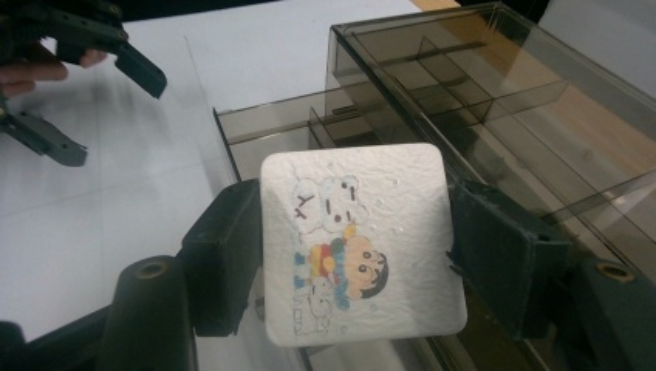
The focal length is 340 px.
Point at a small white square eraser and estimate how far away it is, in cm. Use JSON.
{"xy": [362, 283], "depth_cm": 8.7}
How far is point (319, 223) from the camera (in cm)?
9.0
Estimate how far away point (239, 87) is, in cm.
32.6
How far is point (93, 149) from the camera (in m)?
0.270
